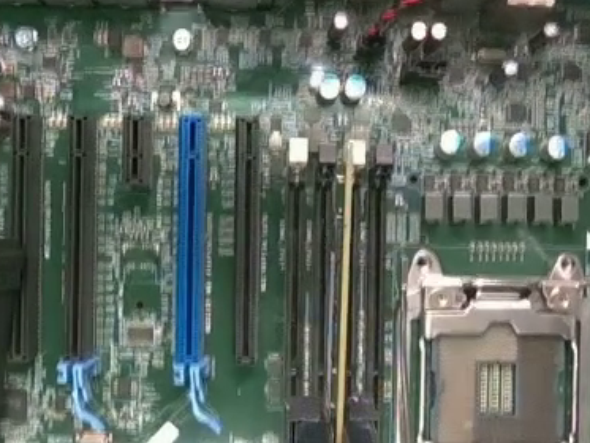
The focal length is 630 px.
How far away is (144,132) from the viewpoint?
0.755 ft

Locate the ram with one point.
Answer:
(342, 314)

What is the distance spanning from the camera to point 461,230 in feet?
0.784

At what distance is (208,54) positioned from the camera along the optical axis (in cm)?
23.8

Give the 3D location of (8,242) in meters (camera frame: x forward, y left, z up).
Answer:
(0.214, 0.099, -0.007)

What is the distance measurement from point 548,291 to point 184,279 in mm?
137

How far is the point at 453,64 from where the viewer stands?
241 millimetres

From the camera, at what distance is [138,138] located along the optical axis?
0.228 m

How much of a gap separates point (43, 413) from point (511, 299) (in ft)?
0.596

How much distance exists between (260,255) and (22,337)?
0.296 ft

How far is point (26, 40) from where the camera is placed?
234 millimetres

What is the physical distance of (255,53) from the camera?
0.782 feet

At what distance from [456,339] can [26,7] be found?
0.677 feet

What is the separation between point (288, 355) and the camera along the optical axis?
0.769ft

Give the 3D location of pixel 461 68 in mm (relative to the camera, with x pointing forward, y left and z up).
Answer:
(241, -64, 59)

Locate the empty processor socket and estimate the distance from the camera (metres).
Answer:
(495, 369), 0.236 metres
